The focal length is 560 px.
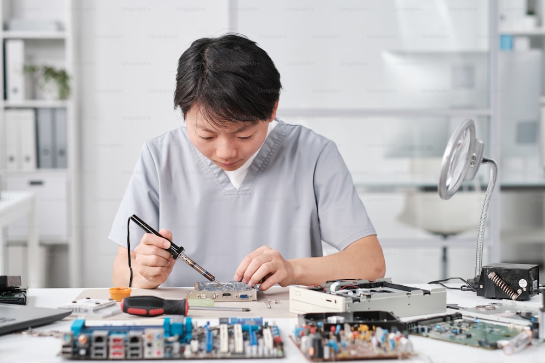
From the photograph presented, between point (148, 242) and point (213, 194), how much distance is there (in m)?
0.41

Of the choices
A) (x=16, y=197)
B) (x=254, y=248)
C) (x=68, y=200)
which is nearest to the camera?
(x=254, y=248)

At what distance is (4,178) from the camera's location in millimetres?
3484

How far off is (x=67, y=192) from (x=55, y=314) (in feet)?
8.73

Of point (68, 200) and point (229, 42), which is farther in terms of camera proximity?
point (68, 200)

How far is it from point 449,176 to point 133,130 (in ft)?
9.06

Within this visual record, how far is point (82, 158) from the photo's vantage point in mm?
3689

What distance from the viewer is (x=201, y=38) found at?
4.92 ft

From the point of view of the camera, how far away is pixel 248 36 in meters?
3.02

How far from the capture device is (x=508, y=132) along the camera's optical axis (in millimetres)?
3105

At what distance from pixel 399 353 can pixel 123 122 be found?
3186 mm

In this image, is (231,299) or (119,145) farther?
(119,145)

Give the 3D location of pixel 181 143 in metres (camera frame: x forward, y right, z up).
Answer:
(1.71, -0.28, 0.12)

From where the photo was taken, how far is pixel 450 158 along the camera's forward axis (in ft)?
4.09

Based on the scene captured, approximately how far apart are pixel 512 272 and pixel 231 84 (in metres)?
0.77

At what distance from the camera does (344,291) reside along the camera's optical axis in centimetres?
105

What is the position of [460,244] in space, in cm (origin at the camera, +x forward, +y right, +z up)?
(304, 102, -34)

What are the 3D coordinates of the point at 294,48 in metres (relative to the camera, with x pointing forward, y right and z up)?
(3.04, 0.12, 0.72)

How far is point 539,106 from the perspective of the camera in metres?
3.16

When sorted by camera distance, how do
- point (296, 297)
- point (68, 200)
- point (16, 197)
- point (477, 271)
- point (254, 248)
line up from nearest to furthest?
point (296, 297)
point (477, 271)
point (254, 248)
point (16, 197)
point (68, 200)

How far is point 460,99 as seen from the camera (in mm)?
3082

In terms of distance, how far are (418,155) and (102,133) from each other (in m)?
2.02

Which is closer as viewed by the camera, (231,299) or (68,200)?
(231,299)
